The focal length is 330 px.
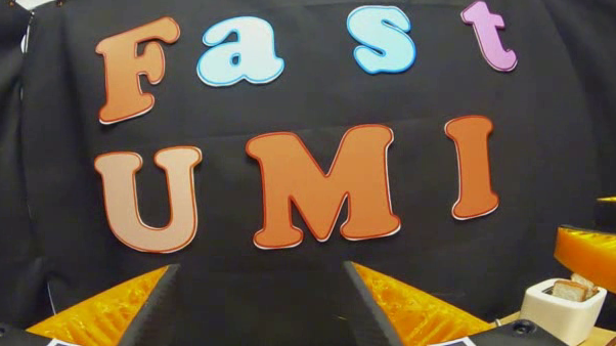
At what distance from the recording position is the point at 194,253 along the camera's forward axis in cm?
80.0

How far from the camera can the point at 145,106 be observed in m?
0.828

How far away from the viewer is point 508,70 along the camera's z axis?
893mm

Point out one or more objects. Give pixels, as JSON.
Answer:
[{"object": "white toaster", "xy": [560, 307]}]

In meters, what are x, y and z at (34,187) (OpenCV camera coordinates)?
(-0.881, 0.086, 0.795)

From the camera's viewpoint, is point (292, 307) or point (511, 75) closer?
point (292, 307)

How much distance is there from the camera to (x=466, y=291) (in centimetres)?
81.0

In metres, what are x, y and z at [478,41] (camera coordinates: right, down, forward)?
(0.579, -0.461, 0.891)

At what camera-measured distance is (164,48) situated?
33.55 inches

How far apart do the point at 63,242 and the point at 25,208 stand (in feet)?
0.616

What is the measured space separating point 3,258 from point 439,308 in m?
1.074

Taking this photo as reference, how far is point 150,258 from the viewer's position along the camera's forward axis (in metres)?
0.807

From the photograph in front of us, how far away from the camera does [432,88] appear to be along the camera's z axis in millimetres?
856

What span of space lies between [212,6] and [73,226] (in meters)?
0.913

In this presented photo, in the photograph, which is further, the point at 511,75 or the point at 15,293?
the point at 511,75

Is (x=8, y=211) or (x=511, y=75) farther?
(x=511, y=75)

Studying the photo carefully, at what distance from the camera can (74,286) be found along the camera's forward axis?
31.81 inches

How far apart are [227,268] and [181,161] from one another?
342mm
